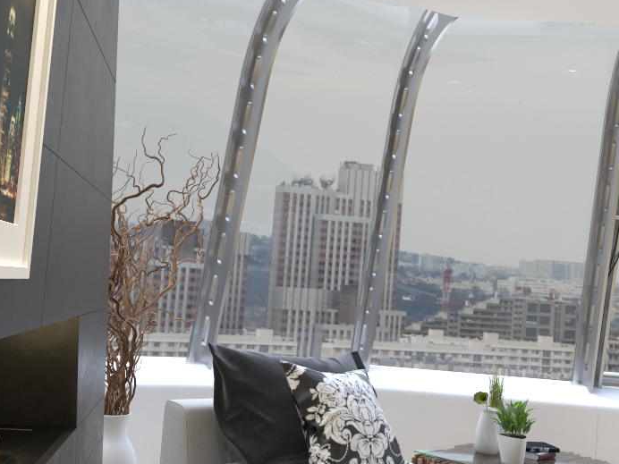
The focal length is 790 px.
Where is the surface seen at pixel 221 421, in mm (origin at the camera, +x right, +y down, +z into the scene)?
(-424, 913, 3825)

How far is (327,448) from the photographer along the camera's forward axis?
3.62 meters

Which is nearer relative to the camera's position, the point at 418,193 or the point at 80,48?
the point at 80,48

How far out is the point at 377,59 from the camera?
5.50 meters

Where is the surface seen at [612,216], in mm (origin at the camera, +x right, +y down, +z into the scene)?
(2084, -105, 5417)

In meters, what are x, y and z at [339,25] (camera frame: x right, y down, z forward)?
(0.20, -1.36, 5.23)

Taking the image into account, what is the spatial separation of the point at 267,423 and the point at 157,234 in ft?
6.30

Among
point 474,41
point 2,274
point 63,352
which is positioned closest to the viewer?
point 2,274

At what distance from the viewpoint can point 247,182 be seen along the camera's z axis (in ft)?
16.7

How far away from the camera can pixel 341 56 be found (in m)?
5.40

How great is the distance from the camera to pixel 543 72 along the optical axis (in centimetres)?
552

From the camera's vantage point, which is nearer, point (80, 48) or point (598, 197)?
point (80, 48)

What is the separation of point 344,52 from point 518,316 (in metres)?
2.36

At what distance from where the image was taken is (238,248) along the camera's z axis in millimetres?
5520

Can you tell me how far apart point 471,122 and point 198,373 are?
8.56 ft

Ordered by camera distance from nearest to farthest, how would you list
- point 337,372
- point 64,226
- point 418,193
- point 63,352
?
1. point 64,226
2. point 63,352
3. point 337,372
4. point 418,193

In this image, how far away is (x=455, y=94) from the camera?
566 centimetres

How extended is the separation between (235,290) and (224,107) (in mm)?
1283

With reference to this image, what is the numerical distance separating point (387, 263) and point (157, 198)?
1830mm

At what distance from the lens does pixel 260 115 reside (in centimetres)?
502

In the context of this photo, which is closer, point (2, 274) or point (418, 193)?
point (2, 274)

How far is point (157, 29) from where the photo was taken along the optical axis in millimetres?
4881

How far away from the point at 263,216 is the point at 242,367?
71.3 inches
